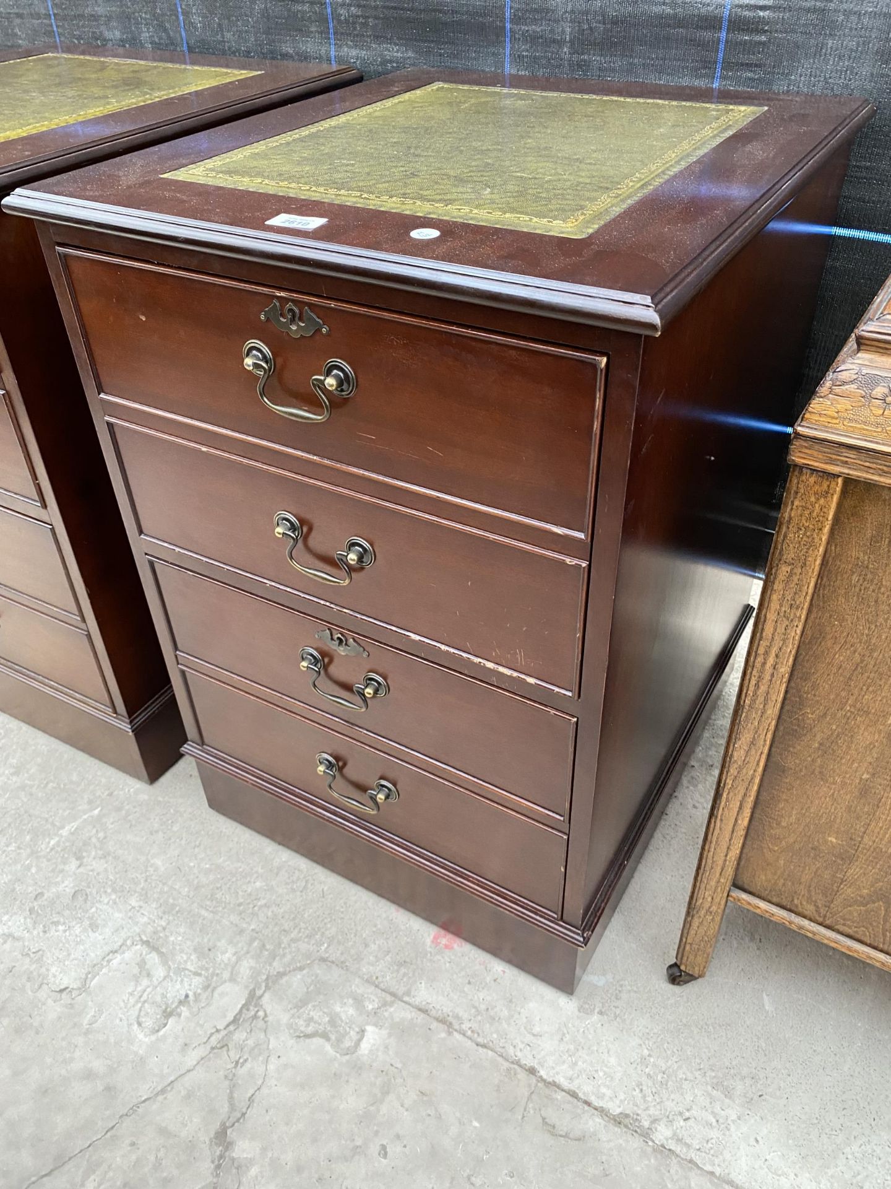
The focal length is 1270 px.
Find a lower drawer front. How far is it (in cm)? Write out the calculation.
Position in the image: (401, 571)
Edge pixels: (122, 461), (579, 635)
Size in the image = sqrt((579 - 122)^2 + (635 - 461)^2) = 489 px
True size ≈ 43.5 cm
Distance = focal length * true size / size in the image = 1270 * 43.5 / 489 = 113.0 cm
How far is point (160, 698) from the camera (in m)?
1.604
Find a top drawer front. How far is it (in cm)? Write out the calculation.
Position in the image: (393, 407)
Edge pixels: (80, 312), (593, 449)
Size in the image = sqrt((593 - 80)^2 + (449 - 312)^2) = 531 px
True size ≈ 42.7 cm
Distance = focal length * true size / size in the image = 1270 * 42.7 / 531 = 102.1 cm
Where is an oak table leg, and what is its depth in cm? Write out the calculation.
Position in the image: (757, 706)
Edge pixels: (682, 984), (817, 471)
Size in the image = sqrt((817 - 682)^2 + (984 - 471)^2) = 530 px
True size ≈ 45.1 cm
Distance = focal length * true size / size in the image = 1270 * 45.1 / 530 = 108.1 cm
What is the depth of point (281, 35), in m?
1.574
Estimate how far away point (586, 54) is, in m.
1.403
